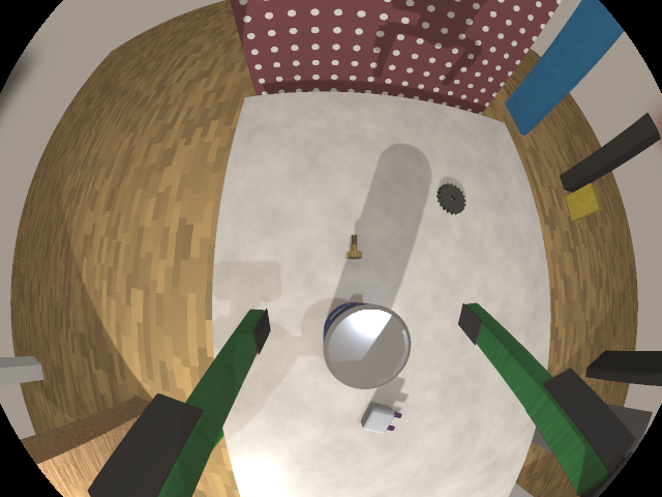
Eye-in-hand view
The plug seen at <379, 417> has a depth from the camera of 22.6 centimetres.
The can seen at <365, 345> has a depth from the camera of 16.8 centimetres.
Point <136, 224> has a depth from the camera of 95.7 centimetres.
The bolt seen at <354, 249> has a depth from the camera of 28.4 centimetres.
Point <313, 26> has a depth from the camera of 28.1 centimetres.
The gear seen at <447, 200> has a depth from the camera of 31.0 centimetres.
